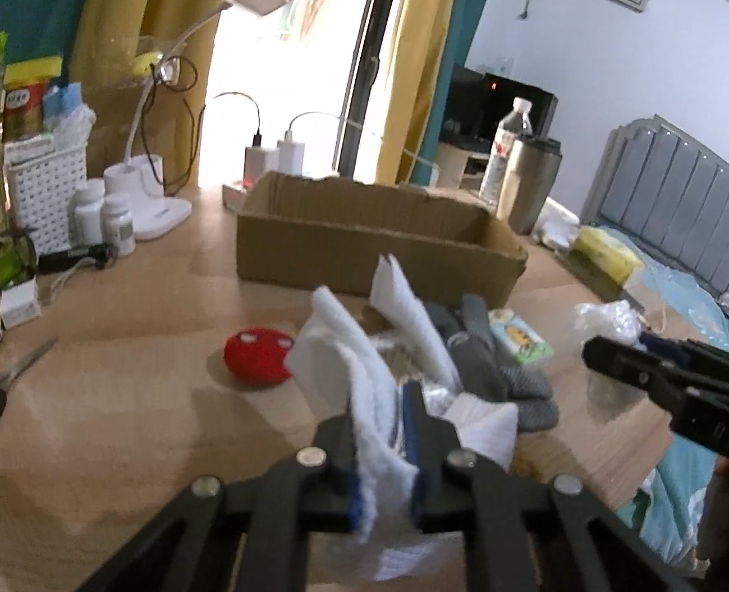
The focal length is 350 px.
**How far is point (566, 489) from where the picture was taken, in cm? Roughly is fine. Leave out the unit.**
6

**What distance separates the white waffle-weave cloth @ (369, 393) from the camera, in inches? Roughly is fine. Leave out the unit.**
4

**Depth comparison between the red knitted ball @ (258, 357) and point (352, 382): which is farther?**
red knitted ball @ (258, 357)

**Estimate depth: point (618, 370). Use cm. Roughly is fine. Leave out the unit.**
13

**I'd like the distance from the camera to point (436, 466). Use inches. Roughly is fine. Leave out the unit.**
3

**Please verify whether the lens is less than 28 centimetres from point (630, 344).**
Yes.

